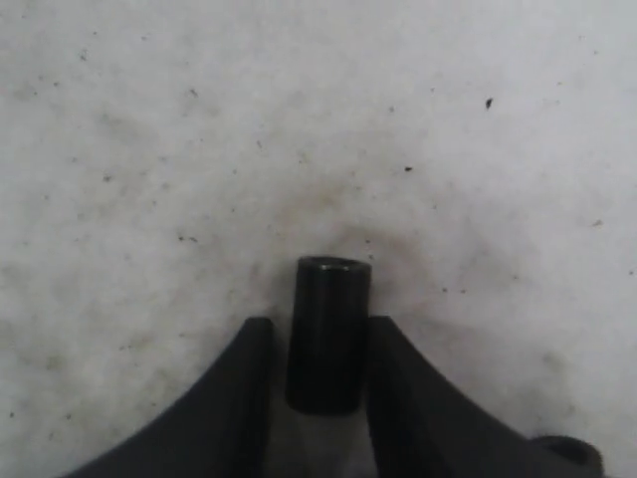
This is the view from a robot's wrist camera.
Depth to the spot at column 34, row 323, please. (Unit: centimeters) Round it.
12
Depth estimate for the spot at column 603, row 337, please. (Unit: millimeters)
123
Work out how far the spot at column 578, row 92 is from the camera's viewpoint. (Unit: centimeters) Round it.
12
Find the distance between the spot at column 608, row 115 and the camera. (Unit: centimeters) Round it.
12
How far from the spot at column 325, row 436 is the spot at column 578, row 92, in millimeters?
105
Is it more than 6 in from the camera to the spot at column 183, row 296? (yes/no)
No.
